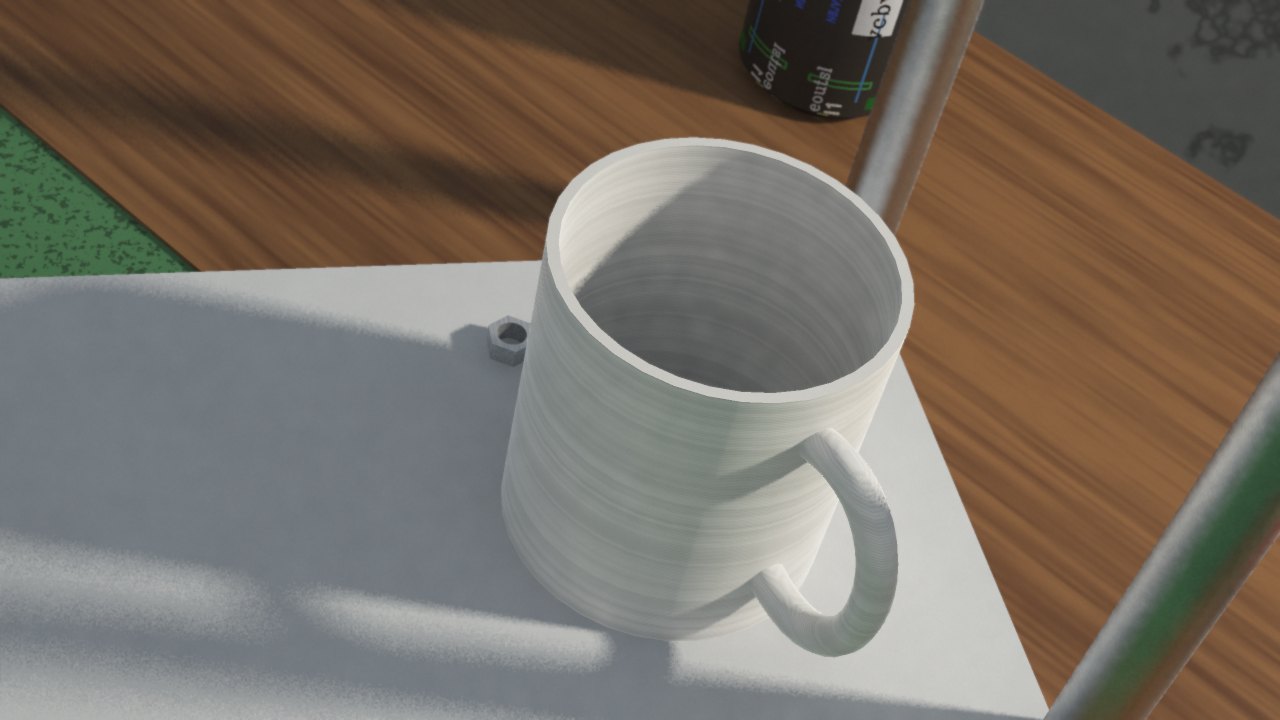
**Question:** Need depth of the nut near 507,331 from the camera. [millimeters]
**Answer:** Approximately 520 mm

**Question:** Which has the lower depth value, the spot at pixel 961,599 or the mug near 684,461?
**Answer:** The mug near 684,461

**Question:** How much is the distance from the spot at pixel 930,239 to the mug near 684,461? [millimeters]
**Answer:** Approximately 228 mm

**Question:** Seen from the camera, which is farther off, the spot at pixel 826,545 or the spot at pixel 930,239?
**Answer:** The spot at pixel 930,239

**Question:** Give the 3D distance separating the spot at pixel 857,719 and the nut near 507,331. [millimeters]
**Answer:** Approximately 154 mm

**Question:** Distance of the spot at pixel 985,717 from the lens? [millimeters]
**Answer:** Approximately 459 mm

**Question:** please estimate depth for the spot at pixel 852,267
[millimeters]
**Answer:** Approximately 451 mm

